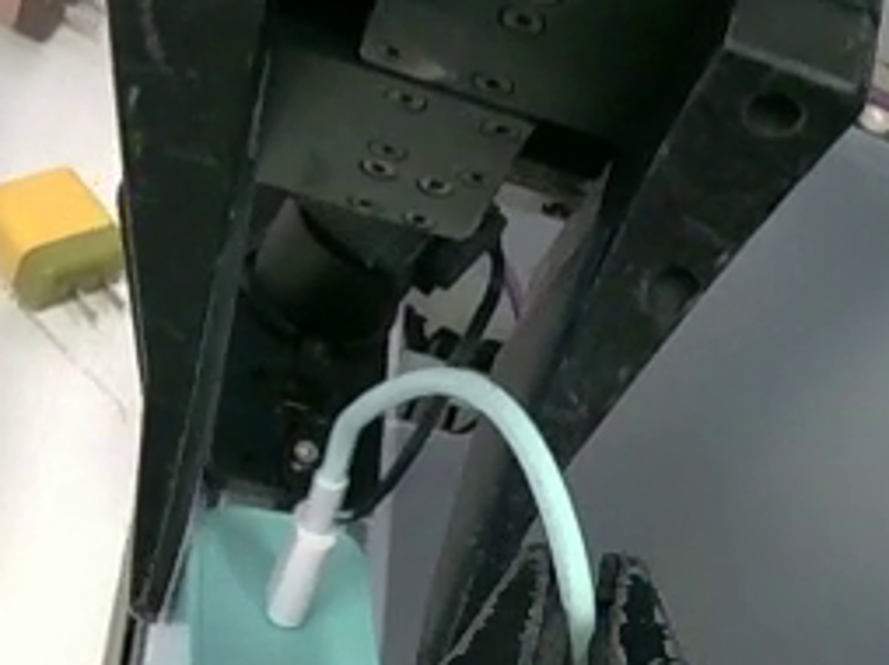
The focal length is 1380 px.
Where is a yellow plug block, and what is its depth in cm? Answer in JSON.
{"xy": [50, 243], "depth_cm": 51.5}
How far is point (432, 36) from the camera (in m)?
0.184
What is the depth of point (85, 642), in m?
0.478
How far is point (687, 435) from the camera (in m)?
0.692
